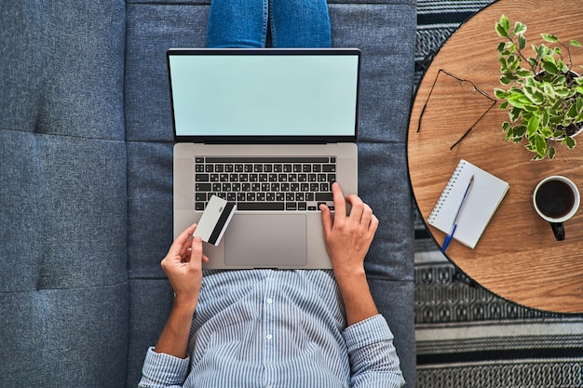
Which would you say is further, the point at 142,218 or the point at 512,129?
the point at 142,218

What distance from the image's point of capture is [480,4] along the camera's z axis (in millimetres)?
1624

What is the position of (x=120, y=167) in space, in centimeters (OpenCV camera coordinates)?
(-46, -7, 127)

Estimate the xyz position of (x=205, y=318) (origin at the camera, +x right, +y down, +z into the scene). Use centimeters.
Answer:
(-21, 31, 116)

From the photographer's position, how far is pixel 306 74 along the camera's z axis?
3.63ft

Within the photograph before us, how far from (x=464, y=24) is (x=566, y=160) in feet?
1.32

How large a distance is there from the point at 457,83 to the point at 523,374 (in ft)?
3.55

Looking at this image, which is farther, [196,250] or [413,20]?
[413,20]

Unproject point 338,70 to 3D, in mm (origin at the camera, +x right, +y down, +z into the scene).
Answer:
(109, -287, 1093)

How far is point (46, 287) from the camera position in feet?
3.63

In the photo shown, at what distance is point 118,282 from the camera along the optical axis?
48.7 inches

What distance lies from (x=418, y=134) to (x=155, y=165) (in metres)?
0.70

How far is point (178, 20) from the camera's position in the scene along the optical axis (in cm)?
131

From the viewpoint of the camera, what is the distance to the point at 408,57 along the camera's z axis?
1.30m

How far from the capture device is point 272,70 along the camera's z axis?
110 cm

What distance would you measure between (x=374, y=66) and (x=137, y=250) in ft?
2.69

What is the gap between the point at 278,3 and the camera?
125 centimetres

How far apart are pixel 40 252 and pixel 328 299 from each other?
26.9 inches

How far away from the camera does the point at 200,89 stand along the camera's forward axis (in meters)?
1.12

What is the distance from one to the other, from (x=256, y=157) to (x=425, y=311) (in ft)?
2.81

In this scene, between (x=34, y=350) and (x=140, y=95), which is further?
(x=140, y=95)
